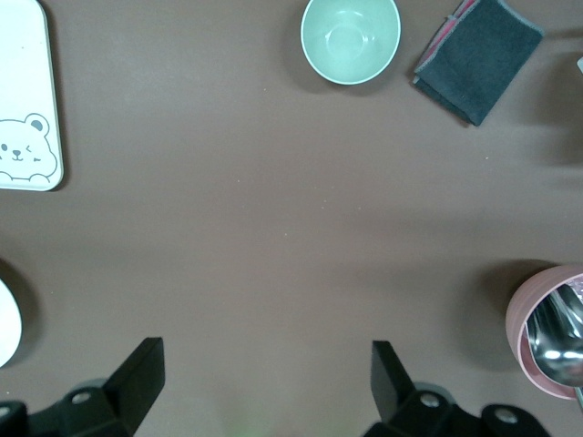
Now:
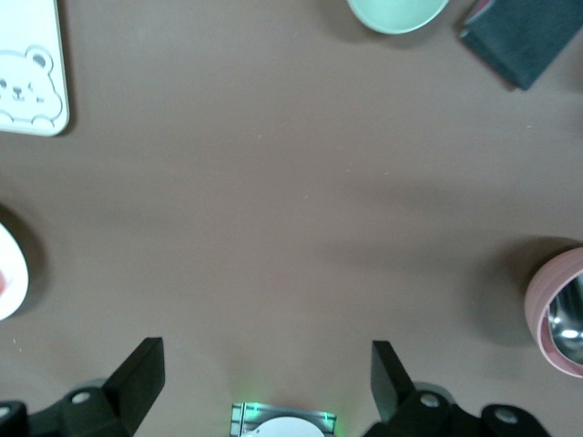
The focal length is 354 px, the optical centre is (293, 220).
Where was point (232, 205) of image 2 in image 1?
[217, 246]
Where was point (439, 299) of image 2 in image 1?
[423, 327]
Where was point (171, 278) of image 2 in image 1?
[161, 320]
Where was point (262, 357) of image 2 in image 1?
[254, 396]
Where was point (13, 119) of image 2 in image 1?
[12, 178]
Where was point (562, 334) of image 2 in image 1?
[545, 355]
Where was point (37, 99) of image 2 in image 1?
[35, 159]
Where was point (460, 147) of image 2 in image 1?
[425, 179]
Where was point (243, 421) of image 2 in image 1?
out of view
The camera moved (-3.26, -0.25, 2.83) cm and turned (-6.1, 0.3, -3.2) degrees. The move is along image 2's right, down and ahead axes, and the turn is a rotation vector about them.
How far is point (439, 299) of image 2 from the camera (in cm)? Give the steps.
In image 1: (423, 327)
Lens distortion: small
Corrected for the turn = (423, 327) rotated by (6.1, -0.3, 3.2) degrees = (412, 294)
Shift in x = 412 − 439 = -27 px
Pixels from centre = 412 − 293 = 119 px
Depth = (focal length × move right − pixels from centre × move ahead) / shift = (354 × (-3.26) − 119 × 2.83) / (-27) = (-1154.04 − 336.77) / (-27) = -1490.81 / (-27) = 55.2 cm
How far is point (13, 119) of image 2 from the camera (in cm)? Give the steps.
In image 1: (12, 178)
Lens distortion: small
Corrected for the turn = (12, 178) rotated by (6.1, -0.3, 3.2) degrees = (7, 123)
Shift in x = 7 − 13 = -6 px, too small to triangulate
Estimated depth ≈ 48.0 cm
